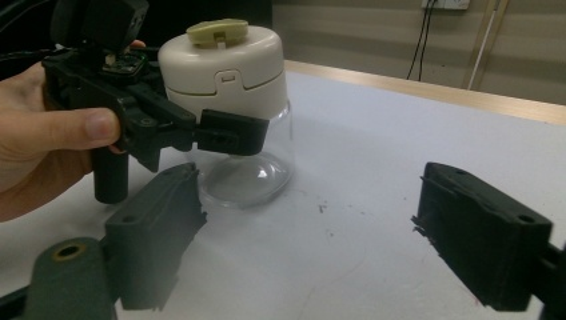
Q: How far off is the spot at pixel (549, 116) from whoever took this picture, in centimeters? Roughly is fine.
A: ~33 centimeters
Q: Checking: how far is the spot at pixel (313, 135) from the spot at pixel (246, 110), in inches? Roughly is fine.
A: ~5 inches
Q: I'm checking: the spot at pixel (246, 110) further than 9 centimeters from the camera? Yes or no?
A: Yes
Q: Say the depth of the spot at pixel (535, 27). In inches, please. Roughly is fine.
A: ~41 inches
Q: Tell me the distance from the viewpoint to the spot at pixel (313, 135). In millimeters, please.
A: ~298 millimeters
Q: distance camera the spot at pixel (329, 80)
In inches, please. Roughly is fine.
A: ~16 inches
